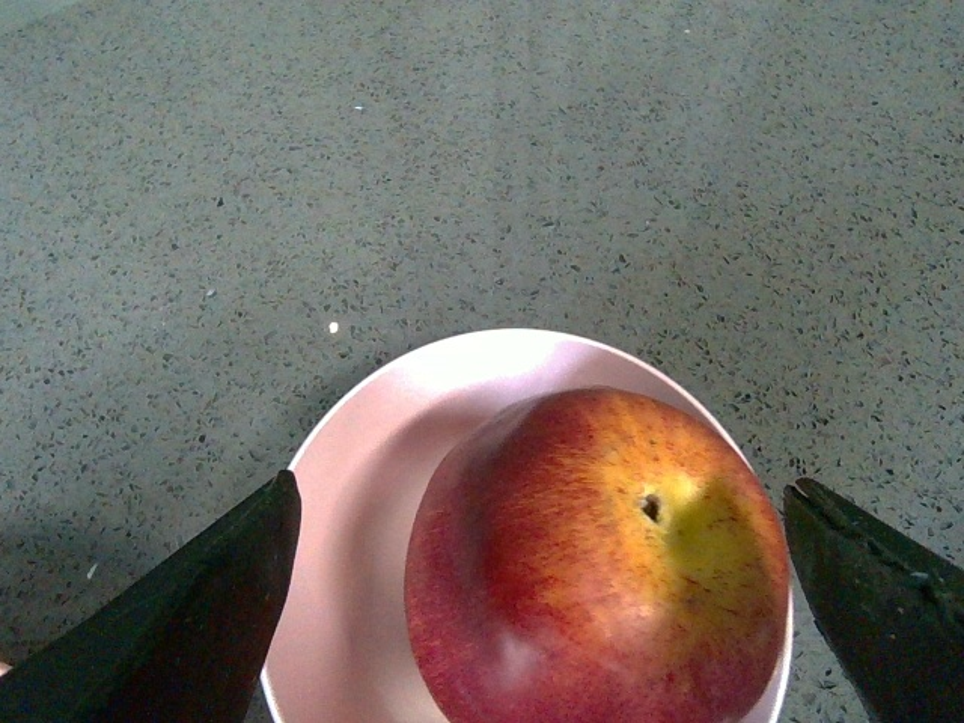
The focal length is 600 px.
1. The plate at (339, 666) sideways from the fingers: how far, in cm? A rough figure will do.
Left by 4 centimeters.
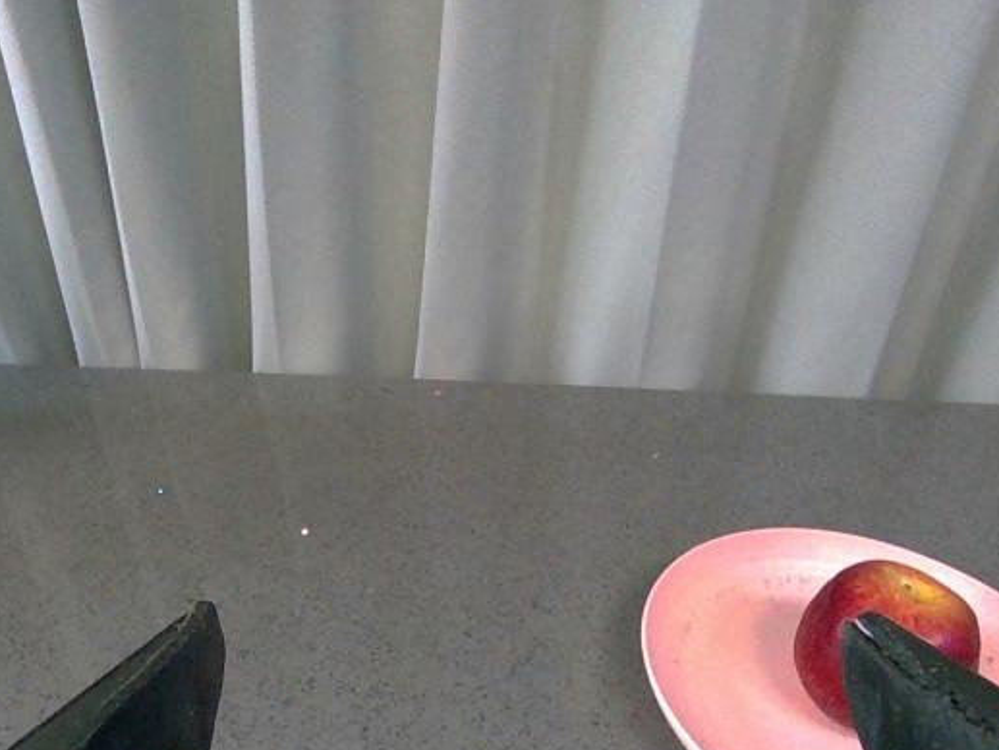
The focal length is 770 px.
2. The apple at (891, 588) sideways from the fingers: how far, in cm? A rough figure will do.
Right by 20 centimeters.
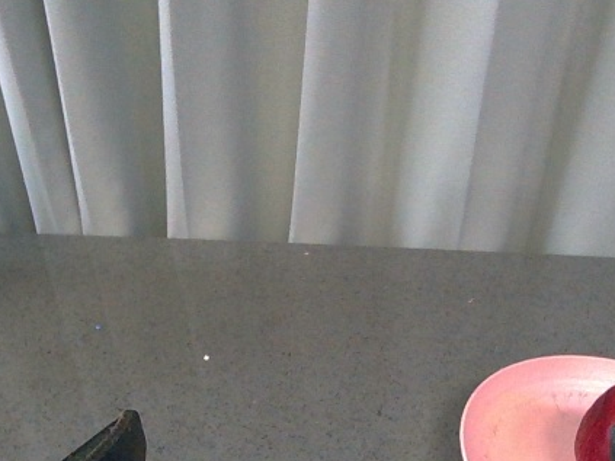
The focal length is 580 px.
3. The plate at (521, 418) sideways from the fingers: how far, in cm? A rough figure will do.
Right by 15 centimeters.
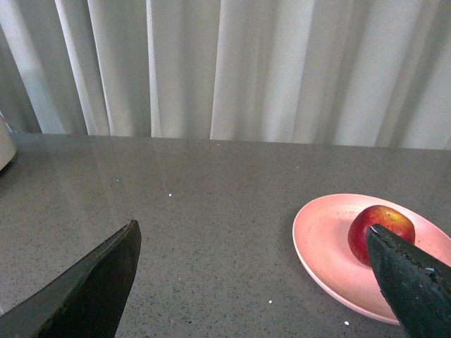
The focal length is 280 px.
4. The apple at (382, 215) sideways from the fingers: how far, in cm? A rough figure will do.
Right by 20 centimeters.
